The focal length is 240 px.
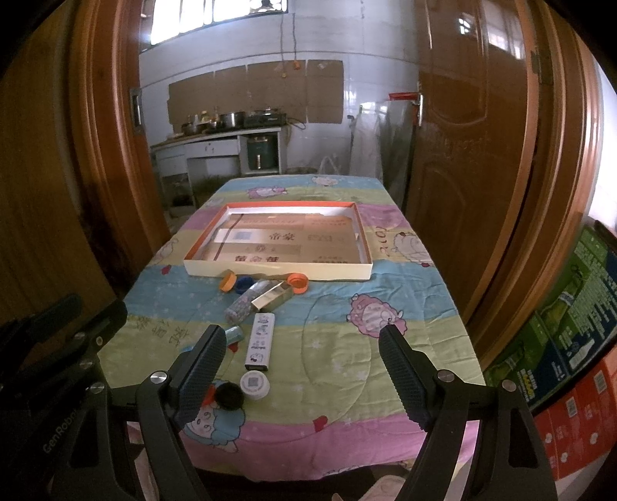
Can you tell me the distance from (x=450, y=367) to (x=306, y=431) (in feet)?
0.586

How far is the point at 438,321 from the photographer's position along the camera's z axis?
0.283 metres

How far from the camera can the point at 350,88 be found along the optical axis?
1.725m

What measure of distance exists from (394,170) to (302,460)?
1.846 metres

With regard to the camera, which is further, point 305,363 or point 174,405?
point 305,363

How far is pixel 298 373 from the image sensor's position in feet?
0.779

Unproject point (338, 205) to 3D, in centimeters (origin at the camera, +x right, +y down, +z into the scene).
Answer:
(7.6, -13.0, 51.3)

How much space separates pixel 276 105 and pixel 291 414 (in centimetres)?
233.4

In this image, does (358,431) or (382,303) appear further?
(382,303)

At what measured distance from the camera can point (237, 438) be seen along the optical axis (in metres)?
0.177

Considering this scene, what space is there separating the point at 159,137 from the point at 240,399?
281.4 centimetres

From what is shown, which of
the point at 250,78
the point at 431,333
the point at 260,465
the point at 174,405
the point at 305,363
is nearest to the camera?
the point at 174,405

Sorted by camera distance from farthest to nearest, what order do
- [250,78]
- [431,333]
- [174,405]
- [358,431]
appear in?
[250,78], [431,333], [358,431], [174,405]

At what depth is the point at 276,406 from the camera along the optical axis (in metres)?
0.206

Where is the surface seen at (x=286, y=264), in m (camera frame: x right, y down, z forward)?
(-0.026, 0.001, 0.340)

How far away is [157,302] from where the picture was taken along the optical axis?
1.042 feet

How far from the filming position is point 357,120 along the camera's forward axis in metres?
1.360

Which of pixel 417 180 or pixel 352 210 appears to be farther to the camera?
pixel 417 180

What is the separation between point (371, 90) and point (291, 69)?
29.83 inches

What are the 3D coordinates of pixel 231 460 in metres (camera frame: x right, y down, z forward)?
(-0.067, 0.182, 0.158)

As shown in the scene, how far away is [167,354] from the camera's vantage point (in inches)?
9.77

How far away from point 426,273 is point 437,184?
0.682 m

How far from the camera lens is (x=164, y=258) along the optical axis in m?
0.411
